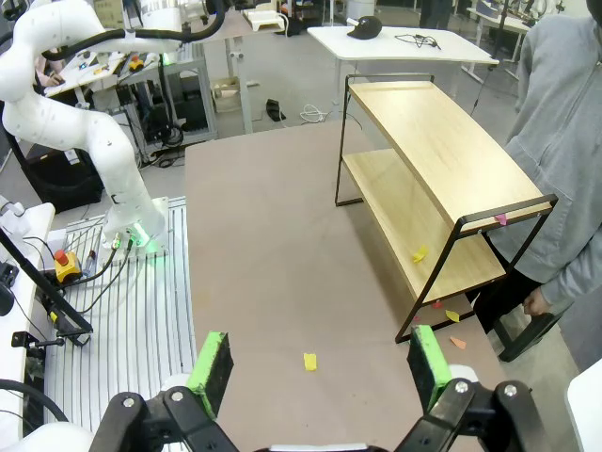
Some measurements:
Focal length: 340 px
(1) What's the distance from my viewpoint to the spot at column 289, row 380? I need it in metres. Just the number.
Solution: 0.60
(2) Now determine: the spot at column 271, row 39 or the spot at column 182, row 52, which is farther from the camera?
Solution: spot at column 271, row 39
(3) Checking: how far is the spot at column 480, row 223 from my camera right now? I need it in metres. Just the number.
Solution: 0.39
